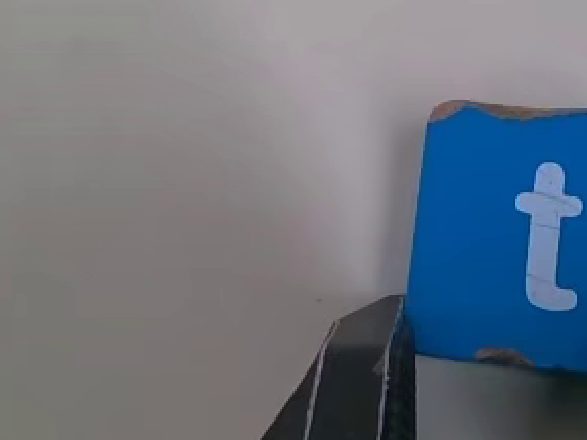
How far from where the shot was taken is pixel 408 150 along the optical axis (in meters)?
0.108

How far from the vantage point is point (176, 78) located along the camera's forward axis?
0.119m

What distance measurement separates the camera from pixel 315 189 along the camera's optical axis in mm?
110

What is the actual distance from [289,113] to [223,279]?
0.025 m

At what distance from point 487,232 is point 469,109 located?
0.62 inches

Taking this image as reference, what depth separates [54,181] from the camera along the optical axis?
4.69 inches

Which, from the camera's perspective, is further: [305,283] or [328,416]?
[305,283]

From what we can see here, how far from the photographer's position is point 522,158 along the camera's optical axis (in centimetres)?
9.7

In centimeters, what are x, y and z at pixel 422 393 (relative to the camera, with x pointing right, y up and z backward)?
(1.6, -2.2, -10.0)

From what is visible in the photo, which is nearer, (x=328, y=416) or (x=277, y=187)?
(x=328, y=416)

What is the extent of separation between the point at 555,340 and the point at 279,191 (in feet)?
0.139

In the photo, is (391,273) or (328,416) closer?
(328,416)

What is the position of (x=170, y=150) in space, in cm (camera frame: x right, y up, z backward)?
(-1.7, 1.0, -11.7)

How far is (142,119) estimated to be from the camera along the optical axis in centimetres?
11.9

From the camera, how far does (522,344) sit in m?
0.091

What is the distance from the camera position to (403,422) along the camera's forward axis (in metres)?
0.074

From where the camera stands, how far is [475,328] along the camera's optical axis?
0.307ft

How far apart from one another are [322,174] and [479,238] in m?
0.025

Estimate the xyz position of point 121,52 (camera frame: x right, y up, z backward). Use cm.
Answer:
(-2.4, 2.4, -12.1)
